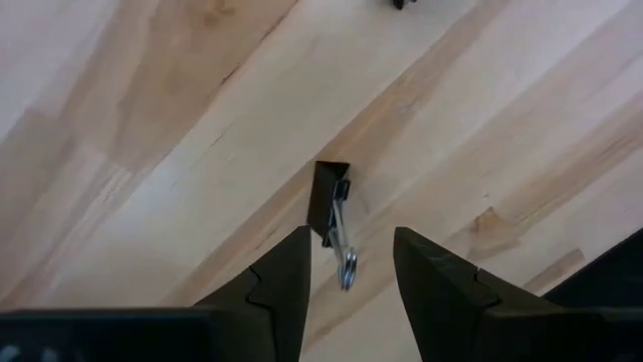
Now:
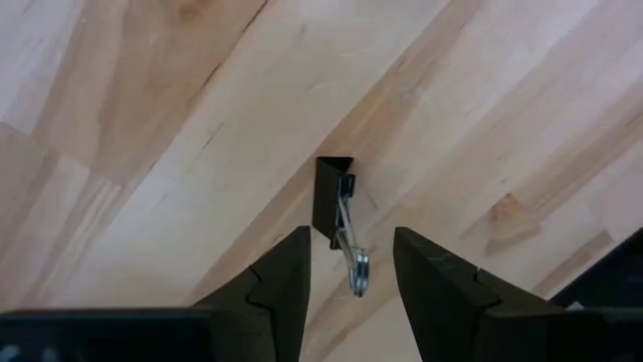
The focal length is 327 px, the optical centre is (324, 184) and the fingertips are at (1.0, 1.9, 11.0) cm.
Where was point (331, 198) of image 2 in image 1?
[326, 200]
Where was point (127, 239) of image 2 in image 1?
[132, 224]
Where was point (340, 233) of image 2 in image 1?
[332, 232]
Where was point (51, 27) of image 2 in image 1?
[85, 25]
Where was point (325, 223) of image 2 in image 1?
[318, 223]
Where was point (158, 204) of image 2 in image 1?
[165, 194]
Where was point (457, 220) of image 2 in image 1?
[443, 228]
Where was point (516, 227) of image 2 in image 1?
[496, 240]
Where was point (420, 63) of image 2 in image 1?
[418, 83]
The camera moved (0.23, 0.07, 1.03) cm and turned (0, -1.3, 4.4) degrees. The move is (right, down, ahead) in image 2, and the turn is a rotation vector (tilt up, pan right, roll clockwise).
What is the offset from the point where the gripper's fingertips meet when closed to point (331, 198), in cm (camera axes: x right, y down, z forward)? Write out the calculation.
In image 1: (326, 200)
Lens distortion: small
Corrected for the turn = (326, 200) rotated by (0, 1.3, -4.4) degrees = (335, 200)
Disparity in x = 335 - 331 = 4 px, too small to triangulate
Estimated depth ≈ 13.1 cm
Right of the camera = (x - centre x) * depth / focal length = (331 - 324) * 13.1 / 327 = 0.3 cm
Down from the camera = (y - centre y) * depth / focal length = (198 - 184) * 13.1 / 327 = 0.6 cm
From the fingertips = (right, down, depth) - fingertips = (0.3, 0.6, 13.1) - (1.0, 1.9, 11.0) = (-0.7, -1.3, 2.1) cm
Between the fingers? no
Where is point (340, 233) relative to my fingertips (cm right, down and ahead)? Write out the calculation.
In image 1: (332, 232)
Lens distortion: small
Corrected for the turn = (332, 232) rotated by (0, 1.3, -4.4) degrees = (343, 231)
Disparity in x = 343 - 340 = 3 px, too small to triangulate
Estimated depth ≈ 13.2 cm
Right of the camera = (x - centre x) * depth / focal length = (340 - 324) * 13.2 / 327 = 0.6 cm
Down from the camera = (y - centre y) * depth / focal length = (233 - 184) * 13.2 / 327 = 2.0 cm
From the fingertips = (right, down, depth) - fingertips = (0.6, 2.0, 13.2) - (1.0, 1.9, 11.0) = (-0.4, 0.1, 2.2) cm
Between the fingers? no
